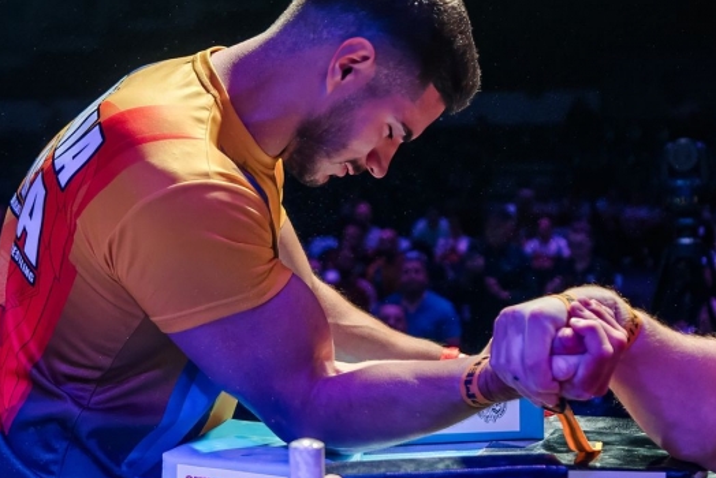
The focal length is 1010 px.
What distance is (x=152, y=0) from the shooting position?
201 inches

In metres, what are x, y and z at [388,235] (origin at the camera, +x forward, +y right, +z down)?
(5.05, 0.16, -0.02)

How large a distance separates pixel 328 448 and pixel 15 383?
426 millimetres

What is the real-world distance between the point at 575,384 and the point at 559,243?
12.5 feet

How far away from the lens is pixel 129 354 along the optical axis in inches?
52.4

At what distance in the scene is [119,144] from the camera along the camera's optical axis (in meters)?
1.30

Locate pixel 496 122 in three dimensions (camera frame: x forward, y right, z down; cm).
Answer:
(496, 69, -58)

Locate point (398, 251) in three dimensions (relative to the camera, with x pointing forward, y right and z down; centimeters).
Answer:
(494, 20, 6)

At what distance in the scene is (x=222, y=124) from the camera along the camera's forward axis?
4.66 feet

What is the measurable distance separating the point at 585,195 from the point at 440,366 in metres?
3.92

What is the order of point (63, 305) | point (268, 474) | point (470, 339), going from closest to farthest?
point (268, 474) → point (63, 305) → point (470, 339)

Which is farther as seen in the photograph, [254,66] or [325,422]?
[254,66]

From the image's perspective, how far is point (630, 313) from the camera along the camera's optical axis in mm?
1256

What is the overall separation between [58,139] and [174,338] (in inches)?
15.5

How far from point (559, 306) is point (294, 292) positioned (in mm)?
331

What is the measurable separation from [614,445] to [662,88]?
3.97 metres

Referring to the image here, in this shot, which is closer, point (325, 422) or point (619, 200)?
point (325, 422)

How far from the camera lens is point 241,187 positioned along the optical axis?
1269 millimetres

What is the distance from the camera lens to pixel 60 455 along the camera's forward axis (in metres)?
1.28

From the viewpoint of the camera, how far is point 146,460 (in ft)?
4.23

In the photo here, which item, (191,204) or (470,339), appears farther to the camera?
(470,339)

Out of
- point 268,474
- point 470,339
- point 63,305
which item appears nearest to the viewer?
point 268,474

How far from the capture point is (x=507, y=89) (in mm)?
5073
